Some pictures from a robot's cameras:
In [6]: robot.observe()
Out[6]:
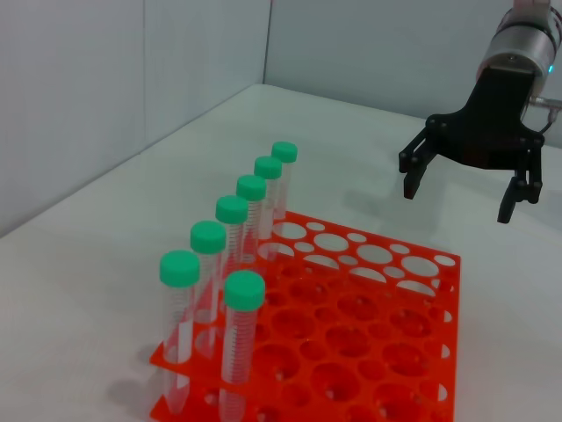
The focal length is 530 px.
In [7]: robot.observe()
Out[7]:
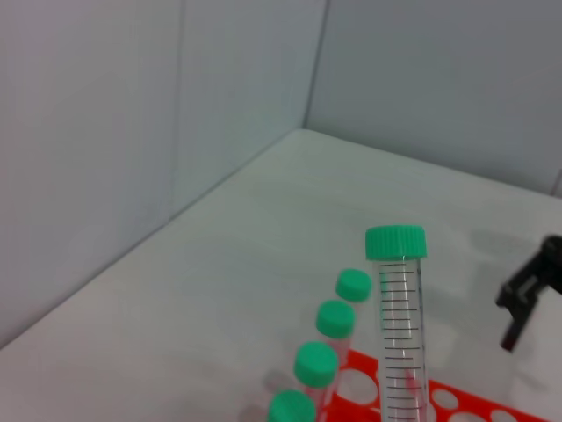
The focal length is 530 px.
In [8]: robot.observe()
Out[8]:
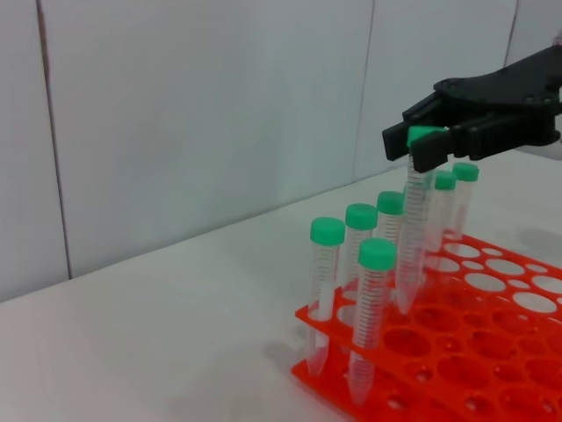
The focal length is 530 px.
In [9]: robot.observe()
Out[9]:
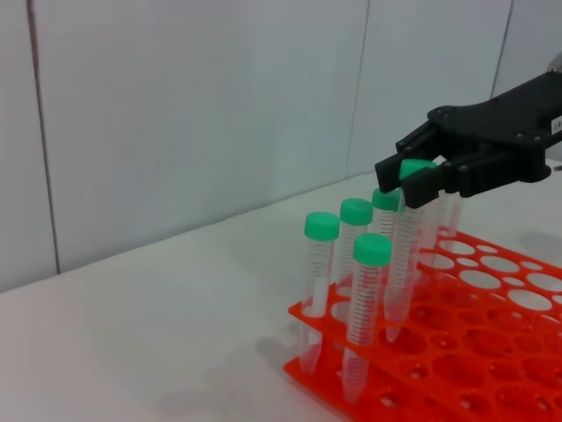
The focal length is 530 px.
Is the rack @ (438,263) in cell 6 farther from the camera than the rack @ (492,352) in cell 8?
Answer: yes
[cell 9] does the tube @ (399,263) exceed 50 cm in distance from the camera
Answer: no
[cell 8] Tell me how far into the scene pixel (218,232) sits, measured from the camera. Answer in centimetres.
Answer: roughly 56.7 cm
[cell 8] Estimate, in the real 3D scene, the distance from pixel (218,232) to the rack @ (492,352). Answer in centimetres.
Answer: roughly 30.9 cm
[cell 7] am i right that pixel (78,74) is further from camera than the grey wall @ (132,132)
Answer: no
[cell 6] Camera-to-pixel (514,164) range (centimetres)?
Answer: roughly 44.8 cm
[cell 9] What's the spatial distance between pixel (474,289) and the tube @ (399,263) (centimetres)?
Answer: roughly 8.2 cm
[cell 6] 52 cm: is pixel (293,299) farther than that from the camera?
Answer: no
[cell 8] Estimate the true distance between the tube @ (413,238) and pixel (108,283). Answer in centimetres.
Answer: roughly 26.5 cm
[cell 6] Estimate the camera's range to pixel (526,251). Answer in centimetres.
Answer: roughly 56.6 cm
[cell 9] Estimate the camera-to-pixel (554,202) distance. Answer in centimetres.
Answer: roughly 70.0 cm
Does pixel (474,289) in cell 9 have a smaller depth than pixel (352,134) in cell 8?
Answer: yes
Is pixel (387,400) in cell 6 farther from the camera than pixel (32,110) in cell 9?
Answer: no
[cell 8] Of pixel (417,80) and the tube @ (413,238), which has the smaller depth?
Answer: the tube @ (413,238)
